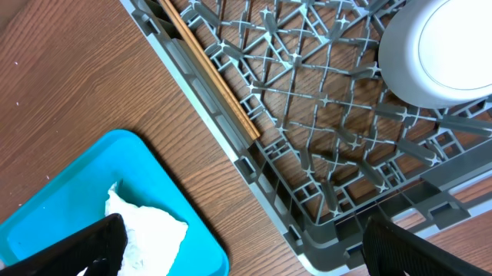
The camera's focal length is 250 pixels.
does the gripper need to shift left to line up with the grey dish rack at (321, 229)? no
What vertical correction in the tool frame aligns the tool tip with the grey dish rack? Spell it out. down: eighteen centimetres
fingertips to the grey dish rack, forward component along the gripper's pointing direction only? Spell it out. eighteen centimetres
